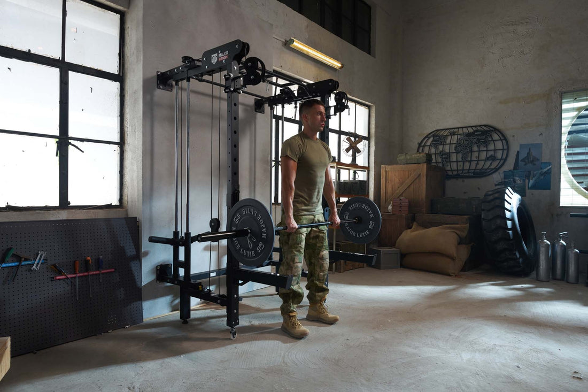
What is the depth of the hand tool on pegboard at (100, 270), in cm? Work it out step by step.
Edge pixels: (100, 255), (100, 281)
Real size ≈ 19.9 cm
Apparent size = 281 − 255 = 26 px
Focal length ≈ 370 px
Distance = focal length × real size ÷ apparent size = 370 × 19.9 ÷ 26 = 283.2 cm
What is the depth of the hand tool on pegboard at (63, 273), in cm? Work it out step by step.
Edge pixels: (51, 264), (70, 281)
Real size ≈ 17.9 cm
Apparent size = √((70 − 51)² + (281 − 264)²) = 25 px
Distance = focal length × real size ÷ apparent size = 370 × 17.9 ÷ 25 = 264.9 cm
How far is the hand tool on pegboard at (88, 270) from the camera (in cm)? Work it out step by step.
Edge pixels: (86, 256), (91, 297)
Real size ≈ 31.0 cm
Apparent size = √((91 − 86)² + (297 − 256)²) = 41 px
Distance = focal length × real size ÷ apparent size = 370 × 31.0 ÷ 41 = 279.8 cm
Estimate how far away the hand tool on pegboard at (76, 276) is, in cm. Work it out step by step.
Edge pixels: (76, 259), (76, 301)
Real size ≈ 29.8 cm
Apparent size = 301 − 259 = 42 px
Distance = focal length × real size ÷ apparent size = 370 × 29.8 ÷ 42 = 262.5 cm
